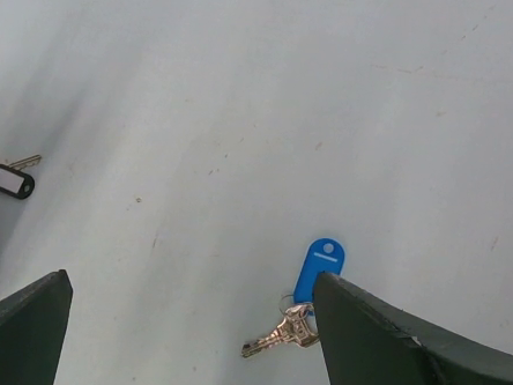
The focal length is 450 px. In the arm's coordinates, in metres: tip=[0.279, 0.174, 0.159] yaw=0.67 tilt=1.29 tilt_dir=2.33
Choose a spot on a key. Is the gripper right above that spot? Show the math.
Key: pixel (294, 330)
Spot straight below the gripper: (263, 342)
Error right in the image: about 0.019 m
Error up in the image: about 0.006 m
Image right, in the arm's axes = (cos(yaw), sin(yaw)) = (cos(0.67), sin(0.67)) = (0.784, 0.621)
Image up, in the arm's axes = (-sin(yaw), cos(yaw)) = (-0.621, 0.784)
Move = error right * image right + error up * image up = 0.019 * (0.784, 0.621) + 0.006 * (-0.621, 0.784) = (0.011, 0.017) m
New position = tip + move = (0.279, 0.174) + (0.011, 0.017) = (0.290, 0.191) m
Distance to move = sqrt(0.011^2 + 0.017^2) = 0.02025 m
Lined up (within 0.02 m)? 0.02025 >= 0.02, so no
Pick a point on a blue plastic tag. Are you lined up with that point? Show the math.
Blue plastic tag: pixel (326, 254)
Spot straight below the gripper: (263, 342)
Error right in the image: about 0.043 m
Error up in the image: about 0.049 m
Image right, in the arm's axes = (cos(yaw), sin(yaw)) = (cos(0.67), sin(0.67)) = (0.784, 0.621)
Image up, in the arm's axes = (-sin(yaw), cos(yaw)) = (-0.621, 0.784)
Move = error right * image right + error up * image up = 0.043 * (0.784, 0.621) + 0.049 * (-0.621, 0.784) = (0.003, 0.065) m
New position = tip + move = (0.279, 0.174) + (0.003, 0.065) = (0.282, 0.239) m
Distance to move = sqrt(0.003^2 + 0.065^2) = 0.065 m
Lined up (within 0.02 m)? 0.065 >= 0.02, so no
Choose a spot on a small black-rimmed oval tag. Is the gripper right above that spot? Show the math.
Small black-rimmed oval tag: pixel (6, 179)
Spot straight below the gripper: (263, 342)
Error right in the image: about -0.203 m
Error up in the image: about 0.139 m
Image right, in the arm's axes = (cos(yaw), sin(yaw)) = (cos(0.67), sin(0.67)) = (0.784, 0.621)
Image up, in the arm's axes = (-sin(yaw), cos(yaw)) = (-0.621, 0.784)
Move = error right * image right + error up * image up = -0.203 * (0.784, 0.621) + 0.139 * (-0.621, 0.784) = (-0.245, -0.017) m
New position = tip + move = (0.279, 0.174) + (-0.245, -0.017) = (0.034, 0.157) m
Distance to move = sqrt((-0.245)^2 + (-0.017)^2) = 0.246 m
Lined up (within 0.02 m)? 0.246 >= 0.02, so no
